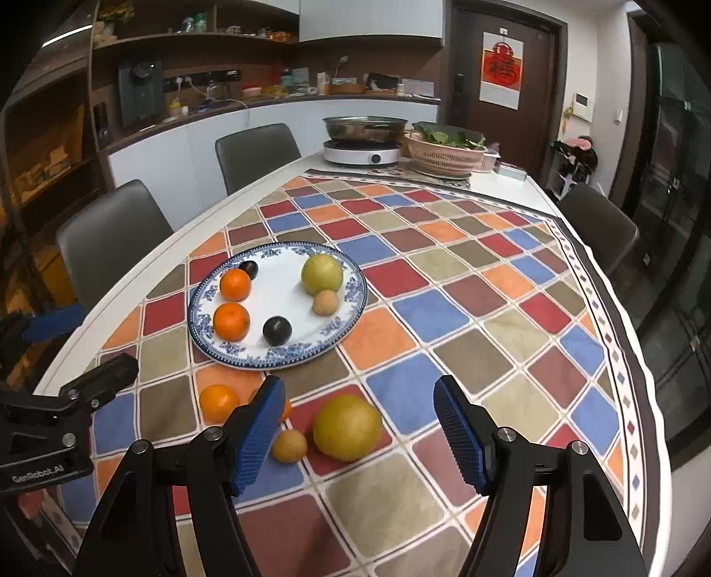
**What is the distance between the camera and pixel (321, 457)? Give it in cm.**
19.2 cm

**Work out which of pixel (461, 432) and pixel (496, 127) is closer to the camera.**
pixel (461, 432)

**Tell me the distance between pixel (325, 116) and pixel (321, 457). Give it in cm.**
213.5 cm

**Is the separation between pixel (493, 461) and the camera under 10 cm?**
yes

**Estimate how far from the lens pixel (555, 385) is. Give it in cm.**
23.2 cm

